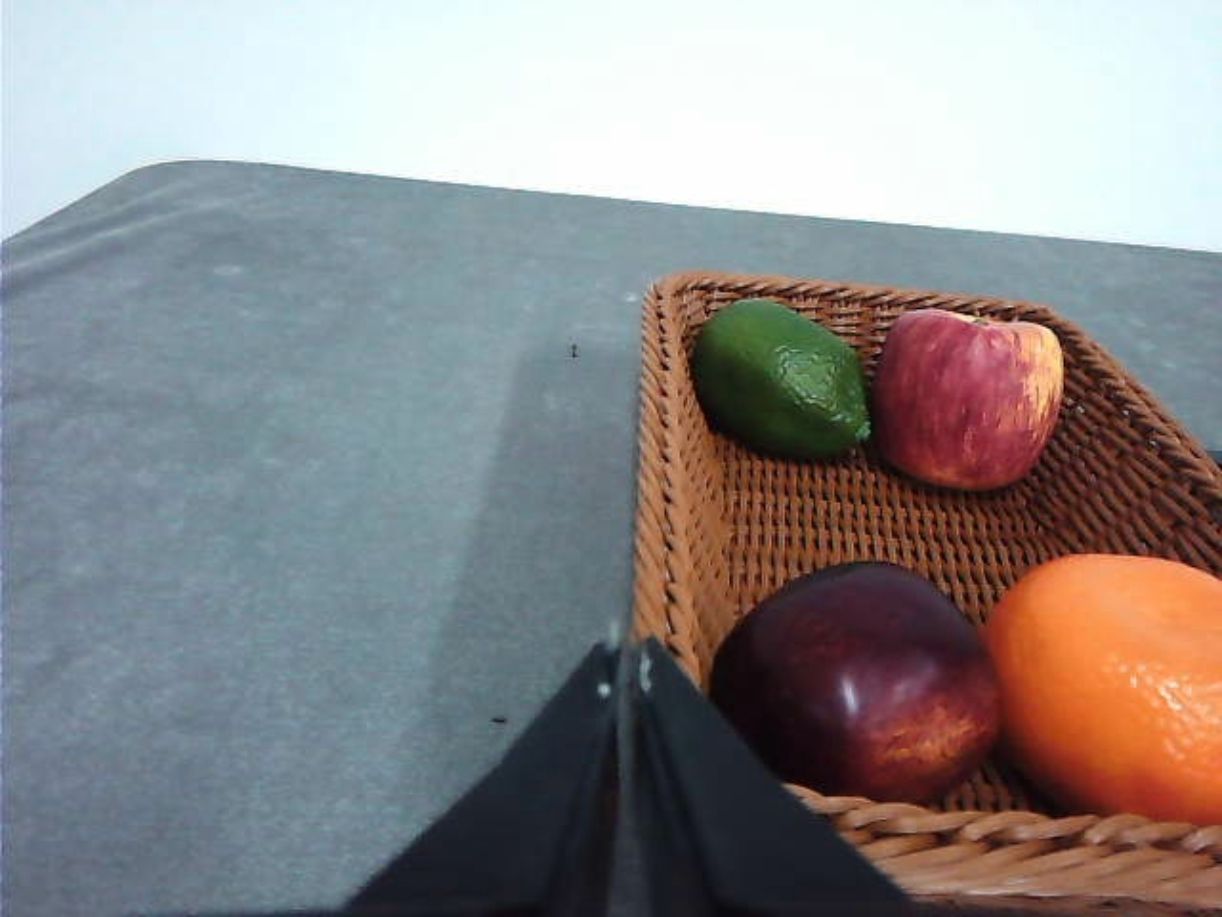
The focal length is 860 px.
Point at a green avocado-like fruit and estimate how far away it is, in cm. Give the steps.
Position in the image: (779, 379)
Edge pixels: (696, 341), (870, 428)
Size in the image = √((870 − 696)² + (428 − 341)²) = 195 px
Actual size ≈ 8.1 cm
Distance = focal length × actual size / size in the image = 860 × 8.1 / 195 = 35.7 cm
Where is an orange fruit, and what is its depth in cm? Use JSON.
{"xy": [1108, 682], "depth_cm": 20.5}
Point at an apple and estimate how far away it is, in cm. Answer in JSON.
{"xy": [965, 398], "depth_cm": 32.4}
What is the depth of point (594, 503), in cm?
35.3
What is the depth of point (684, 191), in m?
0.705
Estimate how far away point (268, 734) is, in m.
0.247
